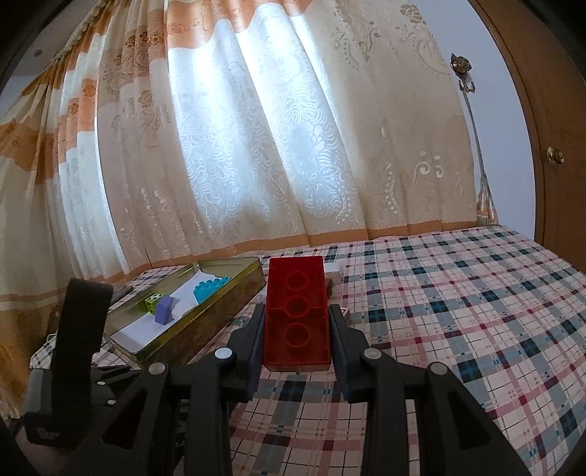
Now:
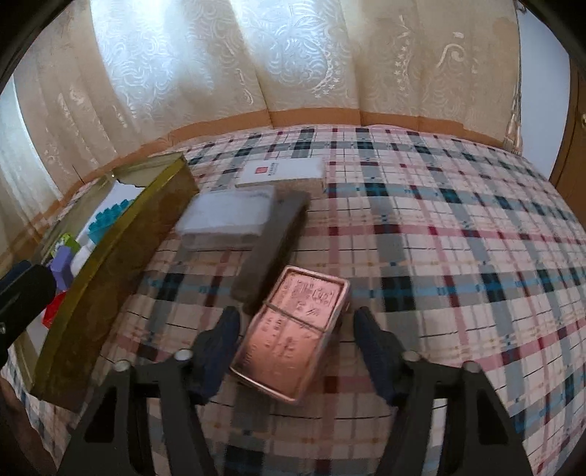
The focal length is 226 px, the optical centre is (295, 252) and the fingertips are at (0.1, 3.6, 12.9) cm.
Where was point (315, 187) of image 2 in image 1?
[336, 277]
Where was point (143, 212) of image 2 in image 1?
[238, 285]
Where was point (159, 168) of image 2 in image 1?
[238, 266]
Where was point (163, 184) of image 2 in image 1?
[249, 273]
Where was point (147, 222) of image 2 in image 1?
[239, 291]
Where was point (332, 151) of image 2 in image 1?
[348, 259]
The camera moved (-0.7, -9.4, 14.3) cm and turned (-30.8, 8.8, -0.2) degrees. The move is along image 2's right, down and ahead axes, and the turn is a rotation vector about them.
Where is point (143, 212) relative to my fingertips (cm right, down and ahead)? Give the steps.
Same point in image 1: (238, 285)
Lens distortion: too large to triangulate
Depth ≈ 16.5 cm
Right of the camera ≈ -13.5 cm
Down from the camera ≈ -3.5 cm
Offset = (right, down, depth) − fingertips = (-13.5, -3.5, 16.5) − (0.1, 3.6, 12.9) = (-13.6, -7.1, 3.6) cm
Between the fingers? no
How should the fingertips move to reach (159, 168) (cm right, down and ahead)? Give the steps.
Same point in image 1: (238, 266)
Lens distortion: too large to triangulate
Depth ≈ 23.7 cm
Right of the camera ≈ -17.5 cm
Down from the camera ≈ -10.8 cm
Offset = (right, down, depth) − fingertips = (-17.5, -10.8, 23.7) − (0.1, 3.6, 12.9) = (-17.6, -14.4, 10.8) cm
Between the fingers? no
